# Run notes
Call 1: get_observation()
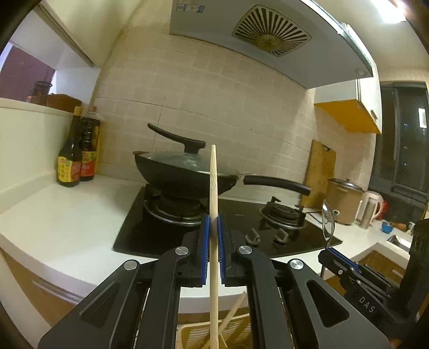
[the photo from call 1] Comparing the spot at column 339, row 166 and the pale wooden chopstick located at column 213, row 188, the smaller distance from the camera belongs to the pale wooden chopstick located at column 213, row 188.
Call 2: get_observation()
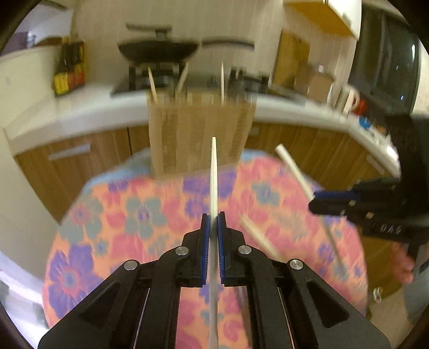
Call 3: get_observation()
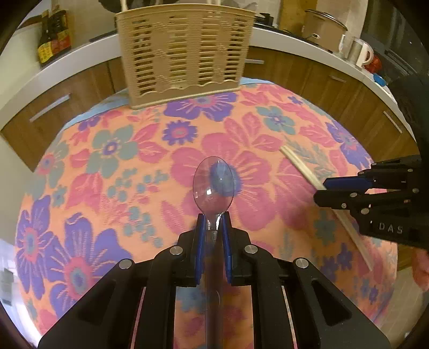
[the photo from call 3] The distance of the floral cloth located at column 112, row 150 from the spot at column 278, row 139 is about 7.9 in.
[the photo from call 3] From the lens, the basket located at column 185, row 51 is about 6.4 in away.
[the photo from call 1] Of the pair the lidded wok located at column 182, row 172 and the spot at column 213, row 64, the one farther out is the spot at column 213, row 64.
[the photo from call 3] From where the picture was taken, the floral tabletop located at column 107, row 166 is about 5.9 in away.
